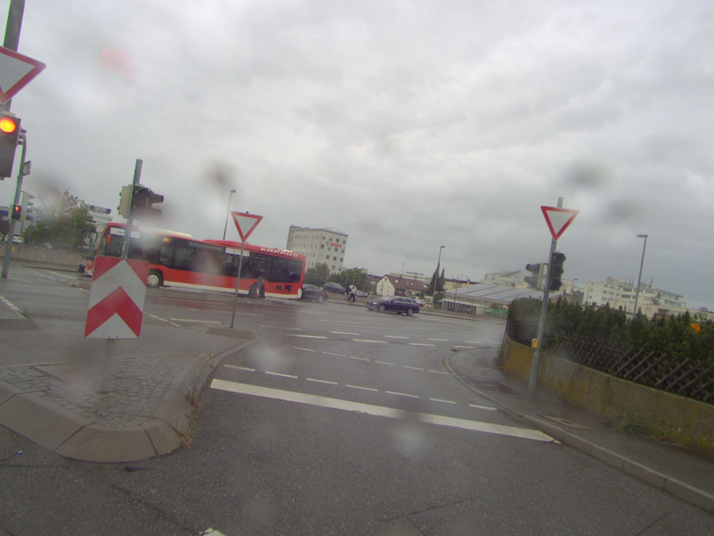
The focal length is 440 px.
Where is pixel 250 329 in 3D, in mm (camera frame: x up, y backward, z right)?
(-1558, -11448, -2798)

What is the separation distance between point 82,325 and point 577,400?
10213 mm

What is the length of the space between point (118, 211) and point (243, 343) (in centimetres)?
372

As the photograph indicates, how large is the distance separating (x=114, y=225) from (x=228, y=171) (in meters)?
13.5

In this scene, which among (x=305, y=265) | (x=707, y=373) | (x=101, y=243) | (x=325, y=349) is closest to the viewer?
(x=707, y=373)

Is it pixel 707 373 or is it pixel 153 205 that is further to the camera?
pixel 153 205

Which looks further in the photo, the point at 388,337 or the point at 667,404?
the point at 388,337

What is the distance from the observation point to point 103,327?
9.33 m

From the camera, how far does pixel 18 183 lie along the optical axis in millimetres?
6374

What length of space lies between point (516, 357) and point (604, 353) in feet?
13.2

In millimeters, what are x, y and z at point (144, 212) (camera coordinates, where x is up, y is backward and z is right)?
(981, -8125, -3919)

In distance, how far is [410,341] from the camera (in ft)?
60.1

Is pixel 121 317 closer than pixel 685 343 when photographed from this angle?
Yes

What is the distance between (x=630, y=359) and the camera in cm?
808

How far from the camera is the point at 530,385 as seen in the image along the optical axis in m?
10.8

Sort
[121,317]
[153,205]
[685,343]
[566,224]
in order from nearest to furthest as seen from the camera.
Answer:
[121,317] → [685,343] → [153,205] → [566,224]

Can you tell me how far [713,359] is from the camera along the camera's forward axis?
21.3ft

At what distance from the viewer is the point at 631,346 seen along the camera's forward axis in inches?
305

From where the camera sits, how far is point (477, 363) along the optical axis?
46.3ft

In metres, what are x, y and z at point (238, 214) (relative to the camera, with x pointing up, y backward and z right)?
(1.31, -11.23, -3.03)

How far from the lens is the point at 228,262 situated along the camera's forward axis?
2522 cm

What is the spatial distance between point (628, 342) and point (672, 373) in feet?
3.56

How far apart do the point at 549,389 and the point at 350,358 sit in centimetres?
463
